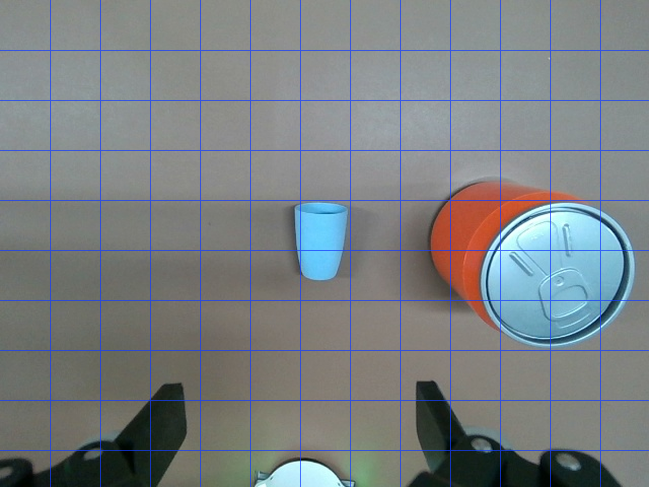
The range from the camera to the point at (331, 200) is 613 mm.
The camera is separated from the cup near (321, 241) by 562 mm.
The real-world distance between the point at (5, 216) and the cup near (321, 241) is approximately 524 mm.
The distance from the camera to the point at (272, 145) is 596 mm.
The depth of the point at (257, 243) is 632 mm.
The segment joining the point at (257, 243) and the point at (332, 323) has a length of 185 mm.
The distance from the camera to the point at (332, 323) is 661 mm.
